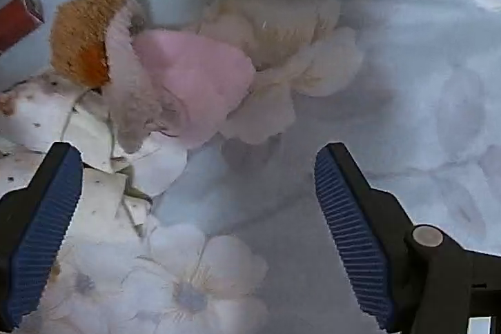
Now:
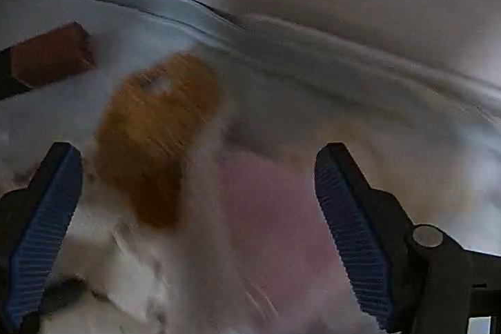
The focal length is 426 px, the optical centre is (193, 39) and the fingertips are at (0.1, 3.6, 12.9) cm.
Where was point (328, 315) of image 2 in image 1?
[244, 134]
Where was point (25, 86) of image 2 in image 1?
out of view
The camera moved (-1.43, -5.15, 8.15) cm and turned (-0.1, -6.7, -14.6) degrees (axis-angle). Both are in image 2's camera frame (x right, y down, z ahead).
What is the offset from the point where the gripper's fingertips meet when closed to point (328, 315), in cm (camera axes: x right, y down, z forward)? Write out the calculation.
In image 1: (244, 134)
Lens distortion: too large to triangulate
Estimated depth: about 14.1 cm
Right of the camera: about 5.5 cm
Down from the camera: about 11.3 cm
From the fingertips = (right, down, depth) - fingertips = (5.5, 11.3, 14.1) - (0.1, 3.6, 12.9) = (5.4, 7.7, 1.2) cm
Would closing now pinch that exact spot? no
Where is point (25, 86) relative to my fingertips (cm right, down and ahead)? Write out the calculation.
In image 1: out of view, so can't triangulate
Estimated depth: about 22.3 cm
Right of the camera: about -9.3 cm
Down from the camera: about 2.6 cm
From the fingertips = (right, down, depth) - fingertips = (-9.3, 2.6, 22.3) - (0.1, 3.6, 12.9) = (-9.4, -1.0, 9.4) cm
Would closing now pinch that exact spot? no
